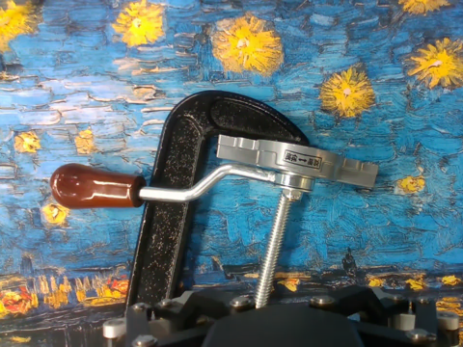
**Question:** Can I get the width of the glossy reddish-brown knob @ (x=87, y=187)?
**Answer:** 3.3 centimeters.

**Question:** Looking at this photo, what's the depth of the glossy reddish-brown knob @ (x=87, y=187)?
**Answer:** 37.8 centimeters.

